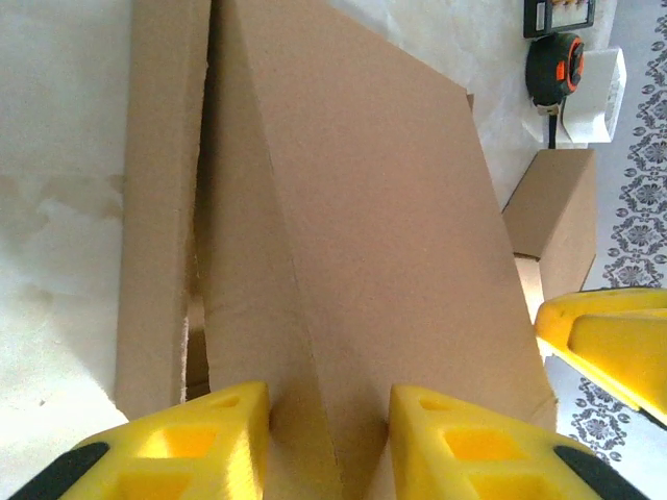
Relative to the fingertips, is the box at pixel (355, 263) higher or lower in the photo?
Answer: higher
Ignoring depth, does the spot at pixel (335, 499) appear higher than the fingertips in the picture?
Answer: no
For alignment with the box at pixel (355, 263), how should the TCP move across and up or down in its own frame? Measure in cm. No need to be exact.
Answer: right 1; up 2
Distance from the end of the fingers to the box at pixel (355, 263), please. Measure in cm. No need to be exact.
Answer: 3
